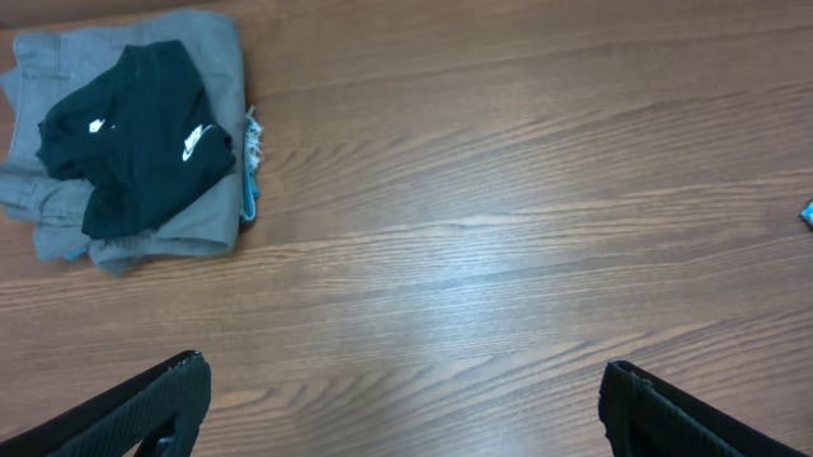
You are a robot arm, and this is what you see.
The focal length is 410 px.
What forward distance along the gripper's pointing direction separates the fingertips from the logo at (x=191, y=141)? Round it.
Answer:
about 34 cm
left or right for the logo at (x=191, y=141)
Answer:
left
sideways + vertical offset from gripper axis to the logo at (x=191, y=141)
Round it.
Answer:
left by 22 cm; down by 3 cm
